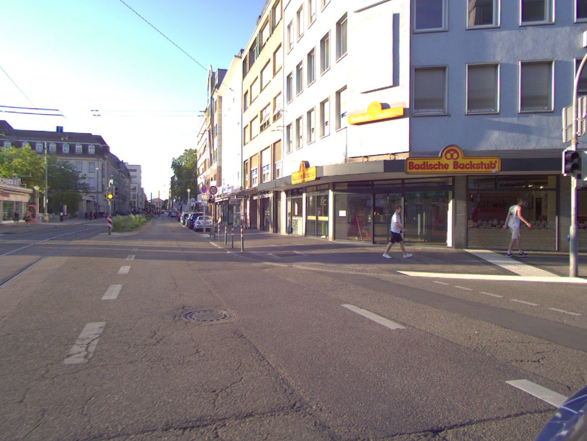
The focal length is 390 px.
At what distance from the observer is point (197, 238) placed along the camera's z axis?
2240 centimetres

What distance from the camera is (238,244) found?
1812cm

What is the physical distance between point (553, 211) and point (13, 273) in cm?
1771

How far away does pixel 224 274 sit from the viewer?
9358 millimetres

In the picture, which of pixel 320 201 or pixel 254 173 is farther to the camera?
pixel 254 173

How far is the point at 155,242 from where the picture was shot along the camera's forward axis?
19154 millimetres

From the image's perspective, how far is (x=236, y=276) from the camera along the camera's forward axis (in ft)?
30.0

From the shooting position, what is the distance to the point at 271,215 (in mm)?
28314

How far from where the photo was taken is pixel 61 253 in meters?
13.2

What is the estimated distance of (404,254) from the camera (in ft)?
44.5

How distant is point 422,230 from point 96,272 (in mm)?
15576

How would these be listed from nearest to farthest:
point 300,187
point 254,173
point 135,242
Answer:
1. point 135,242
2. point 300,187
3. point 254,173

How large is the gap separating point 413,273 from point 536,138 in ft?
27.4

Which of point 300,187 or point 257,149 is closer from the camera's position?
point 300,187

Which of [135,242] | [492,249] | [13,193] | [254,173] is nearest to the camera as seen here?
[492,249]

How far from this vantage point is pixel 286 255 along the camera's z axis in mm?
13574

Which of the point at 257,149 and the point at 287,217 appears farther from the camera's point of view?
the point at 257,149

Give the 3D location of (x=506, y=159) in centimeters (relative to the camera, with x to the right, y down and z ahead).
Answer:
(685, -190, 1317)

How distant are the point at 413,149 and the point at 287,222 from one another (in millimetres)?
11242

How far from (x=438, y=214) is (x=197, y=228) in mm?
19639

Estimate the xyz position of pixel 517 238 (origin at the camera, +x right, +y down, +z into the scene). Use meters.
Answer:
(7.16, 0.56, 13.14)

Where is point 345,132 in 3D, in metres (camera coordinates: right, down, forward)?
(2.23, -3.67, 17.05)

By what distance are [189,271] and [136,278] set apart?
151 cm
